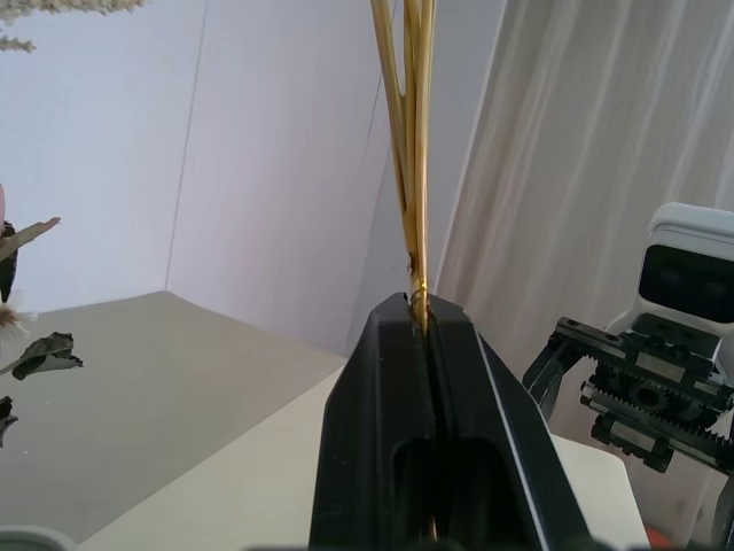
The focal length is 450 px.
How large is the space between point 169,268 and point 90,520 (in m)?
0.57

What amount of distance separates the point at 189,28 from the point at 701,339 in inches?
32.78

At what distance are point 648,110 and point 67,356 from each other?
59.55 inches

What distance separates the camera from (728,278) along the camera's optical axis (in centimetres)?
18.7

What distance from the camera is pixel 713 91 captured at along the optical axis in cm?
119.6

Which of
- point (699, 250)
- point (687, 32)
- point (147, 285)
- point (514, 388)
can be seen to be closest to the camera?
point (514, 388)

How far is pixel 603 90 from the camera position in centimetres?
129.8

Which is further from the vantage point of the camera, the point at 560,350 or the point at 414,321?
the point at 560,350

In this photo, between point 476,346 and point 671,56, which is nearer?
point 476,346

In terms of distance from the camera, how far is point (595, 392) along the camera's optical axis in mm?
215

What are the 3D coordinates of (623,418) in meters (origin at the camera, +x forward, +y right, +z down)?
(0.209, 0.120, 0.066)

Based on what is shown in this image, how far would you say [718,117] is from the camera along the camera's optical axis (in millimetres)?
1199

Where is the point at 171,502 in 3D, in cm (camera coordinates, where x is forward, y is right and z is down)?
(36.2, -15.9, 18.3)

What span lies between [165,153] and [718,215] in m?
0.79

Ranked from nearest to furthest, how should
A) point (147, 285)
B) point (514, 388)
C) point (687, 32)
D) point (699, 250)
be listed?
point (514, 388) → point (699, 250) → point (147, 285) → point (687, 32)

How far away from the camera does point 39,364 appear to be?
15.0cm

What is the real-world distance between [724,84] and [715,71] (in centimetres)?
4.2

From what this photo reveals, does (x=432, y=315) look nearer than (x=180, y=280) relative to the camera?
Yes

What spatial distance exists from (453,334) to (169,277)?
86.4cm

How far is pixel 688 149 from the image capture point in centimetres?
123.4

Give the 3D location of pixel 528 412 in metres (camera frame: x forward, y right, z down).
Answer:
(0.065, 0.023, 0.020)

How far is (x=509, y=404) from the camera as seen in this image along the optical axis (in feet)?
0.21

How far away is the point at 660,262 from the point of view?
7.85 inches
